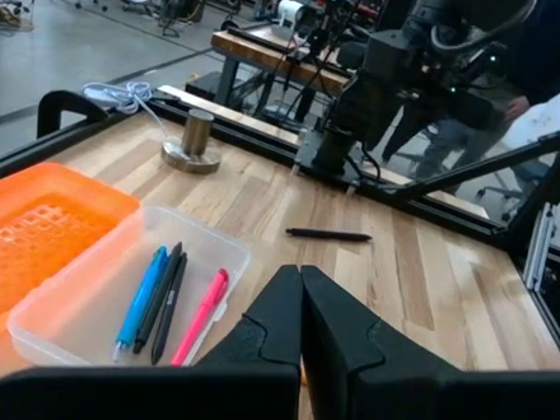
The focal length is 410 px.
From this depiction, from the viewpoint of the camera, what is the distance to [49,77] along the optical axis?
2.985 m

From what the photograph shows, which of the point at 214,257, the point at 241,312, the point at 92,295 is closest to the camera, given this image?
the point at 92,295

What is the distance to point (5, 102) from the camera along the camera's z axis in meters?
2.473

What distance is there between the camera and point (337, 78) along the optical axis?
1609 mm

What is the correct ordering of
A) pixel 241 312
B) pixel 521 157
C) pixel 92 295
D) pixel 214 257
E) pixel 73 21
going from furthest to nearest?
1. pixel 73 21
2. pixel 521 157
3. pixel 214 257
4. pixel 241 312
5. pixel 92 295

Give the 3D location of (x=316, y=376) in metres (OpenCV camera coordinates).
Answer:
(0.007, 0.034, 0.084)

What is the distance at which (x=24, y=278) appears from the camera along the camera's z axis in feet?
1.179

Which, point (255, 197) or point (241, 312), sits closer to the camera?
point (241, 312)

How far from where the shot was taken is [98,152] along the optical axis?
1.940 feet

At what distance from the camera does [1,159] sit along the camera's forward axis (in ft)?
1.565

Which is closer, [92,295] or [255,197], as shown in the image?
[92,295]

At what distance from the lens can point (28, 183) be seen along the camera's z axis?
451mm

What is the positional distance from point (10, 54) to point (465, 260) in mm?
3658

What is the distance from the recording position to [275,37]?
6.418 feet

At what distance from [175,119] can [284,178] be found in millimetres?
238

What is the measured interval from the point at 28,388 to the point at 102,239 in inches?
15.30

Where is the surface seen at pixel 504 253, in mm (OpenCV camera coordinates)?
(402, 79, 748)

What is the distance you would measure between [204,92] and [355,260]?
176.0 cm

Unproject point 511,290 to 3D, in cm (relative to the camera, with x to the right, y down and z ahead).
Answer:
(35.5, 12.5, 64.1)

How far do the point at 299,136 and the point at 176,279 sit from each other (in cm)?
52.8

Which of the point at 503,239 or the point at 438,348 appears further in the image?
the point at 503,239

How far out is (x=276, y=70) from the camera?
5.481 ft

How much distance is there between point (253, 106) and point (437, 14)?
7.513 feet
